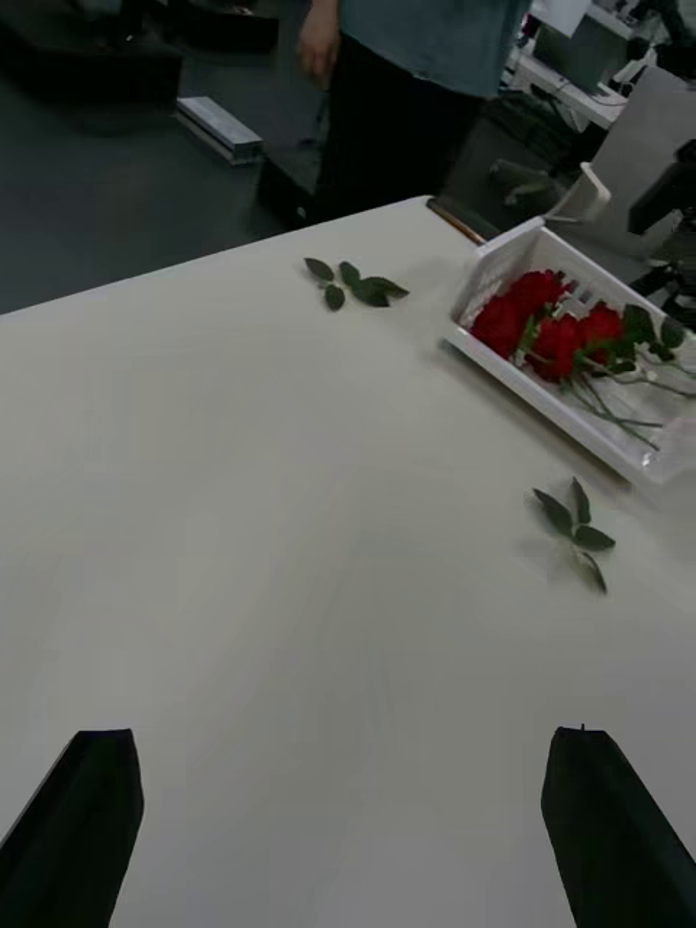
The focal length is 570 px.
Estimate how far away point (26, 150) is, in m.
1.98
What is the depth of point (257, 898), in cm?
31.8
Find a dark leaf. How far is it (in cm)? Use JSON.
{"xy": [557, 514], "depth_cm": 61.2}
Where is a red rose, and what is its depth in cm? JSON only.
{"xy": [557, 342], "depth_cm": 72.3}
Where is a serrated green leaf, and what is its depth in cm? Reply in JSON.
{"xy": [580, 500], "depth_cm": 64.8}
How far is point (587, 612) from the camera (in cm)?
55.1
